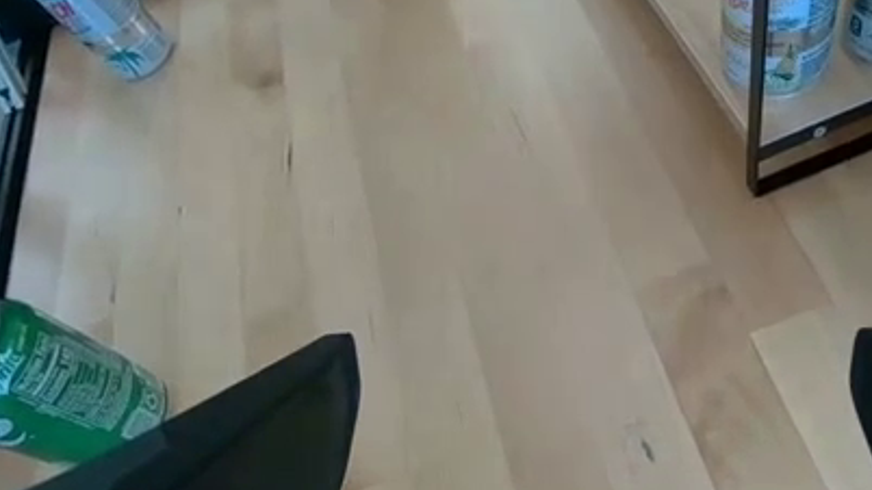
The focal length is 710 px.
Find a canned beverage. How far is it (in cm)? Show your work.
Position in the image: (1, 376)
Edges: (8, 447), (49, 317)
Apparent span = √((49 - 8)² + (447 - 317)²) = 136 px
Actual span ≈ 6.5 cm
Distance from the camera = focal length × actual span / apparent span = 710 × 6.5 / 136 = 33.9 cm
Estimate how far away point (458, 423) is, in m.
0.380
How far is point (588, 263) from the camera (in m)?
0.411
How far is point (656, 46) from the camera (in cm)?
48.4
